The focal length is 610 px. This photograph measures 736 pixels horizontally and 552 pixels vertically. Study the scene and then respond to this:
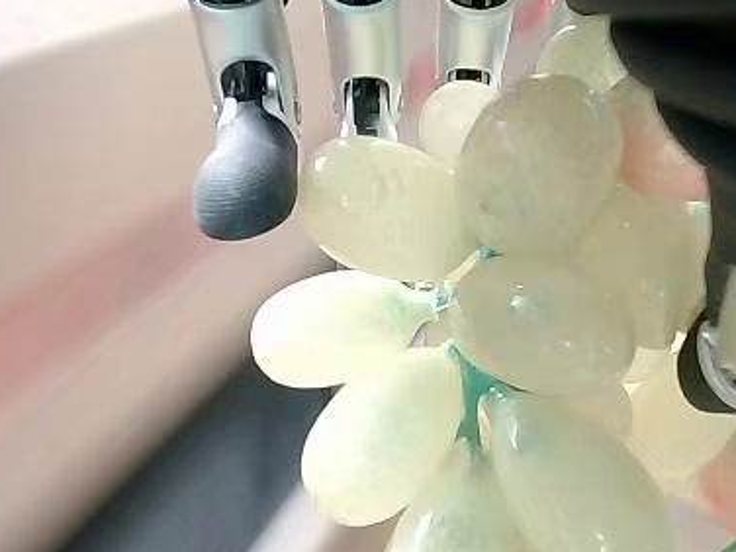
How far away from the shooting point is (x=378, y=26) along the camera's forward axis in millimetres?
127

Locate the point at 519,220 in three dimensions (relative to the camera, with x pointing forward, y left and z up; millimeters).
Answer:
(97, -25, 9)

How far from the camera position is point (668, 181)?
0.096m

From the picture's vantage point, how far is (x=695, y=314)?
0.337ft

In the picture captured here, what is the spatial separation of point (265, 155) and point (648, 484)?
0.080 metres

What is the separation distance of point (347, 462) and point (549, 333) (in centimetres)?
4.1

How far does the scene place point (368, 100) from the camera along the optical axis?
0.140 meters

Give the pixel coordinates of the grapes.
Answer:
(521, 333)

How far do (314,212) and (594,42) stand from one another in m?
0.058

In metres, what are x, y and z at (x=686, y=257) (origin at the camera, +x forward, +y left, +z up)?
(0.101, -0.055, 0.003)

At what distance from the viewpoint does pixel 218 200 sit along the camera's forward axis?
3.92 inches

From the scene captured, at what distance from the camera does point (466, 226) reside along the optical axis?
0.347 ft

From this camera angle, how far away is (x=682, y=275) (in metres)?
0.102

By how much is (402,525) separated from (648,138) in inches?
2.98

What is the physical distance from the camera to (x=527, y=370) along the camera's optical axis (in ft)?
0.322
